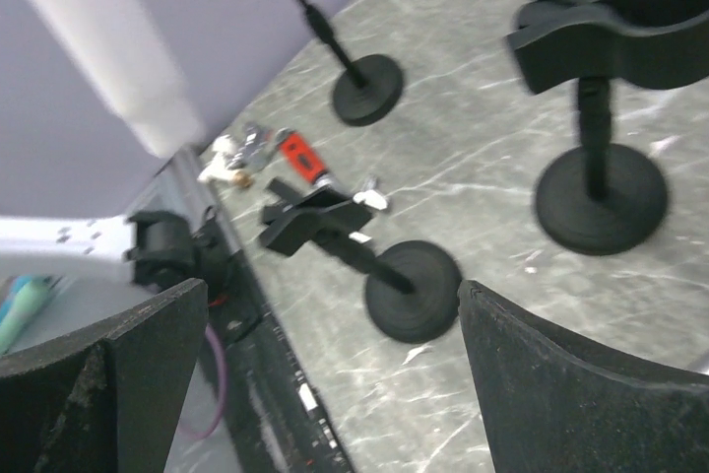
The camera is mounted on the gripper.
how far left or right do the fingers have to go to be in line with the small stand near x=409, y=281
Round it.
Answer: Right: 0.07 m
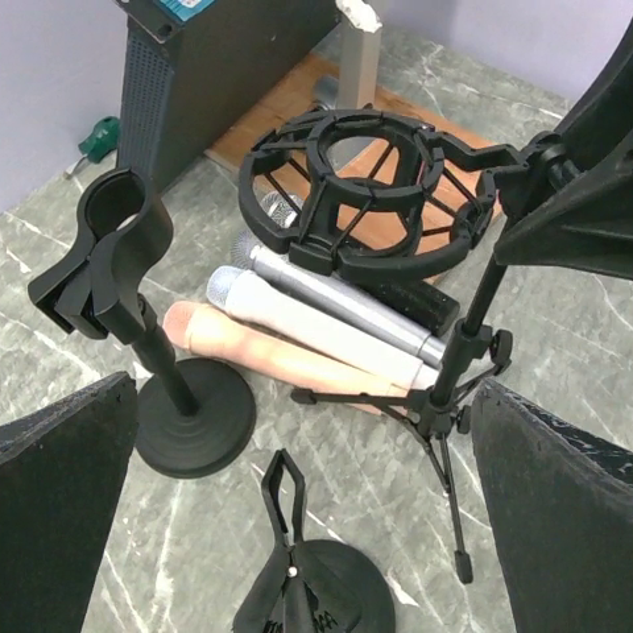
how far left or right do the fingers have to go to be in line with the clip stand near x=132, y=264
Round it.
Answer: Left: 0.11 m
